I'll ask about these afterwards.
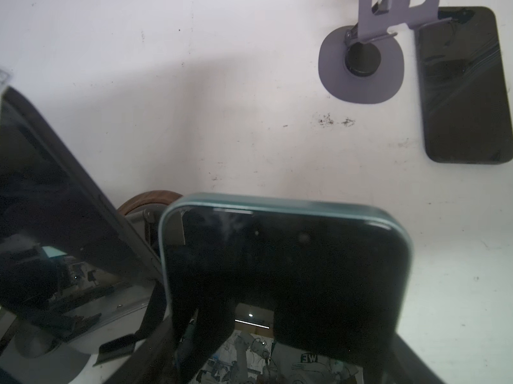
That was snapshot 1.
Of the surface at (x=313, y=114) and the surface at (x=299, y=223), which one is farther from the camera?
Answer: The surface at (x=313, y=114).
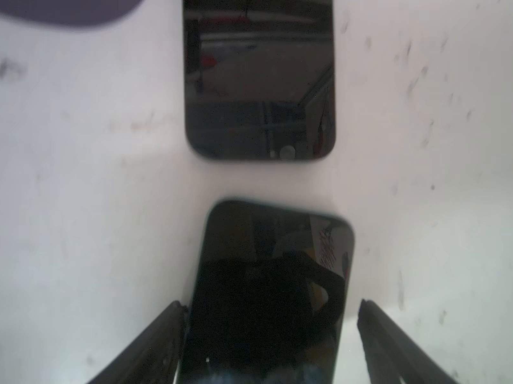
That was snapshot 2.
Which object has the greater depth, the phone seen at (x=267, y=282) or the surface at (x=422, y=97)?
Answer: The surface at (x=422, y=97).
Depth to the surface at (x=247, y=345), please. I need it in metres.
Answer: Roughly 0.097 metres.
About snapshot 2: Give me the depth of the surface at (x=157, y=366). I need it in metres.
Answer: Roughly 0.079 metres.
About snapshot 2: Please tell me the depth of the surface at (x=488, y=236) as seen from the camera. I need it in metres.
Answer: Roughly 0.125 metres.
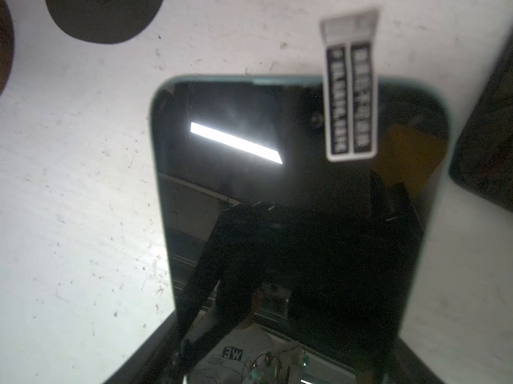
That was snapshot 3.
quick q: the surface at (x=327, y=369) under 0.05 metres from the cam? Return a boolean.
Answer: False
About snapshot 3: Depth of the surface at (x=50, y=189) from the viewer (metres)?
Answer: Roughly 0.145 metres.
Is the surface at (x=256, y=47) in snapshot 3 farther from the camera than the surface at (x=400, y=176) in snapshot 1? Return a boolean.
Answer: False
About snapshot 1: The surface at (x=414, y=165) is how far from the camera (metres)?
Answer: Roughly 0.180 metres.
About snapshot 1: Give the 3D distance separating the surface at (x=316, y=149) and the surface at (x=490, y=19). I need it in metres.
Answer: Roughly 0.210 metres.
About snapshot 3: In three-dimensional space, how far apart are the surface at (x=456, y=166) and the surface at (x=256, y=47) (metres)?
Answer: Roughly 0.113 metres.
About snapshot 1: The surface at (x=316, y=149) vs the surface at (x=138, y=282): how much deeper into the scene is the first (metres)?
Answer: Roughly 0.070 metres.
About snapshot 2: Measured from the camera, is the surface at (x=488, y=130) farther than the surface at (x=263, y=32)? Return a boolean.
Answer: True
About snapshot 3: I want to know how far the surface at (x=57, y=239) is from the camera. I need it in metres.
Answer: Roughly 0.144 metres.
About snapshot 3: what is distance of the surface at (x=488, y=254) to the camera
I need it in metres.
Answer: Roughly 0.092 metres.
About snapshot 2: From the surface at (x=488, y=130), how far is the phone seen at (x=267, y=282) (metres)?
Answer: Roughly 0.166 metres.
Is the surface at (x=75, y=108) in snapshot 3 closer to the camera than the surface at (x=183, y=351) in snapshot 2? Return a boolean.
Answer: False
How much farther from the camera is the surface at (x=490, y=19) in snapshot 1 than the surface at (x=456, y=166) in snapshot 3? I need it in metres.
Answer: 0.096 metres.
